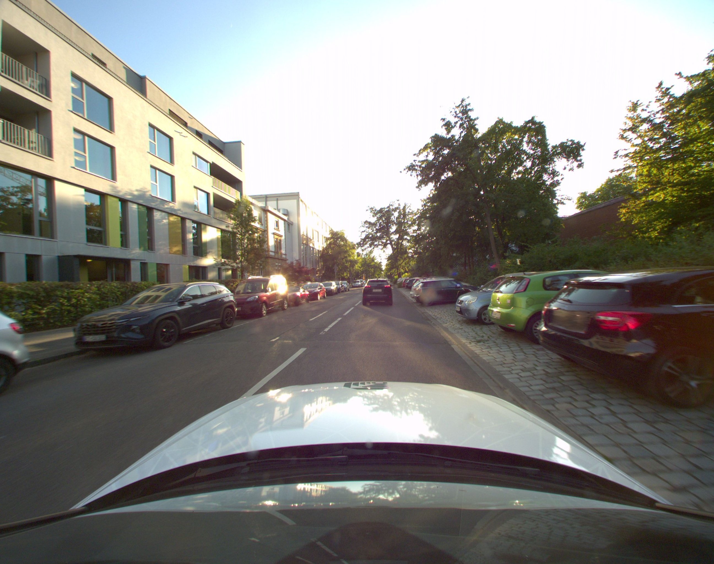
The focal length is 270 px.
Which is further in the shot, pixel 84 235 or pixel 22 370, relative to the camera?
pixel 84 235

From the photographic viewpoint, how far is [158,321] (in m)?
6.37

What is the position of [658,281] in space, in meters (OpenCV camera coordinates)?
(3.49, 0.01, 3.15)

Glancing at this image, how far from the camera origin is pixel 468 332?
7.17 m

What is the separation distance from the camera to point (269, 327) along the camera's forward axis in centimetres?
891

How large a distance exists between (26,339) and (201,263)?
20.7 metres

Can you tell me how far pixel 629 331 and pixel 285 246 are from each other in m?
46.1

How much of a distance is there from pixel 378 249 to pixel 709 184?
53513mm

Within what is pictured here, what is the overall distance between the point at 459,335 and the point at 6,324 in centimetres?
843

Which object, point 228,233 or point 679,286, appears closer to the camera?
point 679,286

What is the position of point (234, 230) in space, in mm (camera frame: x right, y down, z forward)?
(-11584, -4431, 24275)

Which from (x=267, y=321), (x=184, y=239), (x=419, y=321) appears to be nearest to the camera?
(x=419, y=321)

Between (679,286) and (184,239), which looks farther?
(184,239)

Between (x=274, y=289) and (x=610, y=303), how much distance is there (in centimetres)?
1278

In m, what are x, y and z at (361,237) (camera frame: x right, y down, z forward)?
(-0.17, -9.63, 60.91)

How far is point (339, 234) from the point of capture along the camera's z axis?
60.1 meters

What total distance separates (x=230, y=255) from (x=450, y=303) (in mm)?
19536

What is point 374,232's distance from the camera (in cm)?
6071

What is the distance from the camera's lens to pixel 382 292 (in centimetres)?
1482

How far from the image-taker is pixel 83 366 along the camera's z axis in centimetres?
545

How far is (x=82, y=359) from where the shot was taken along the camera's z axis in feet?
19.5

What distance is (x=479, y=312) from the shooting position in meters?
8.08

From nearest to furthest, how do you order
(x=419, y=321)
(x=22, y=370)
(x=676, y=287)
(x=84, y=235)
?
(x=676, y=287) < (x=22, y=370) < (x=419, y=321) < (x=84, y=235)
